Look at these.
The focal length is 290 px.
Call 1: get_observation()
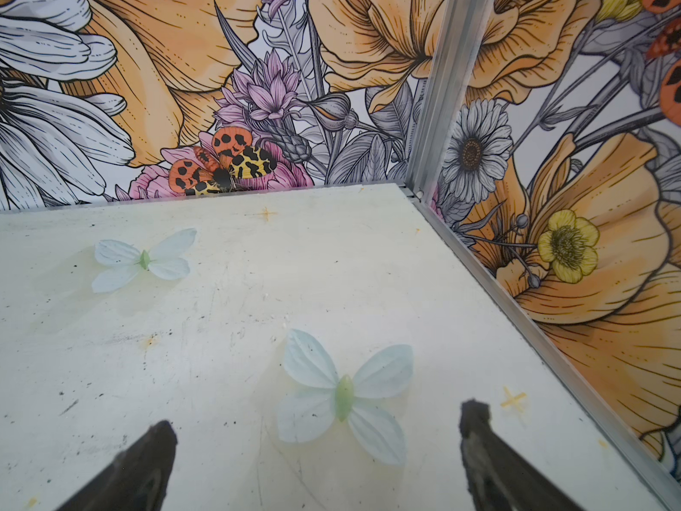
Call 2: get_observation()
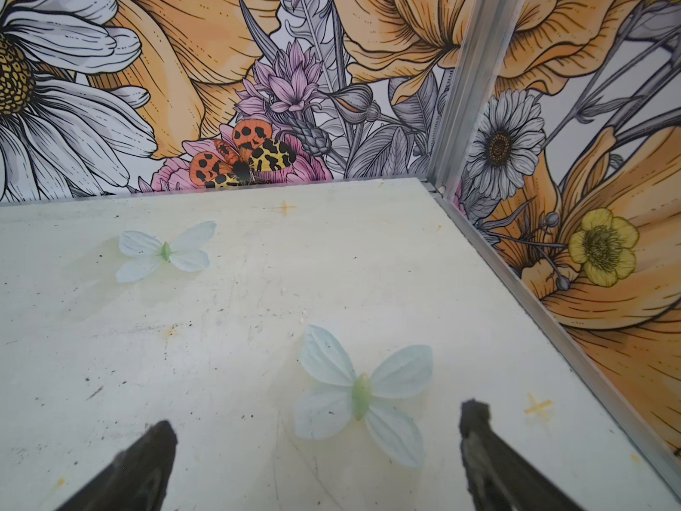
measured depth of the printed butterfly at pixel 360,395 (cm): 20.3
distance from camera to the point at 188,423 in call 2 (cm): 17.9
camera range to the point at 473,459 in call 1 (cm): 8.2
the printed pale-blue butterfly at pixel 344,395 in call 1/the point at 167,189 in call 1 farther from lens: point at 167,189 in call 1
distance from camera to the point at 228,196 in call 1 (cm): 39.0
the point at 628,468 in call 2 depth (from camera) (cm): 18.8
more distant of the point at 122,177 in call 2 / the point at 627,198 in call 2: point at 122,177 in call 2
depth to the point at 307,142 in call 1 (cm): 42.6
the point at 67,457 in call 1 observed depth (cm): 15.8
